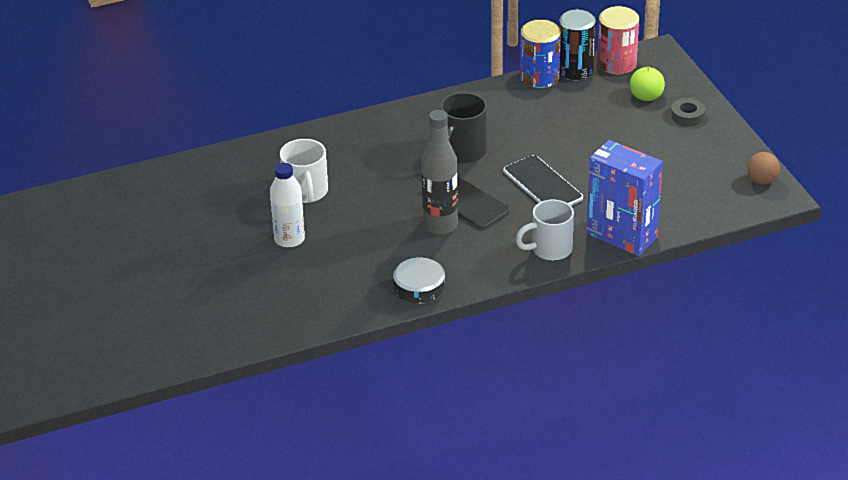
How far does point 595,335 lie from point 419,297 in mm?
1352

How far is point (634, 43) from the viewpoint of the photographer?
3.694 metres

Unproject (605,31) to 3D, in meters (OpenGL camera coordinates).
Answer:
(0.338, 0.388, -3.675)

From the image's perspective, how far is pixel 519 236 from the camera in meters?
3.286

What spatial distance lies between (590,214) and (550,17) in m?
2.260

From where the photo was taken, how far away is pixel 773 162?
3.430m

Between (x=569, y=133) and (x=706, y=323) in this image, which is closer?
(x=569, y=133)

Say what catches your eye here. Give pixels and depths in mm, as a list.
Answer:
- can [577, 45]: 3659 mm

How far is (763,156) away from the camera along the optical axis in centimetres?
343.3

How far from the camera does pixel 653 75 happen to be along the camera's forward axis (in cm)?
362.7

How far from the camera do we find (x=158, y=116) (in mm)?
5197

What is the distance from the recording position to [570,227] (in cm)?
329.1

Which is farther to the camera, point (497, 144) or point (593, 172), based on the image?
point (497, 144)

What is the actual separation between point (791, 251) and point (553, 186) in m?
1.430

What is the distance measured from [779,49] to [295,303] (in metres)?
2.513

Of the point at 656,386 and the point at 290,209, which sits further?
the point at 656,386

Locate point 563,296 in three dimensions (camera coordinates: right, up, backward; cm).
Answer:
(32.6, -13.2, -461.7)

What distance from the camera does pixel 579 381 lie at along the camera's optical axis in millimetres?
4397
